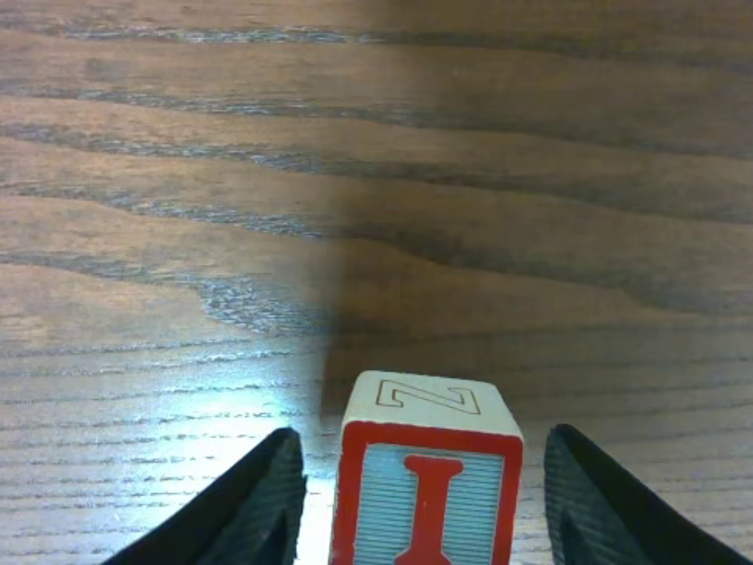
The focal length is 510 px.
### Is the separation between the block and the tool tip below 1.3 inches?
yep

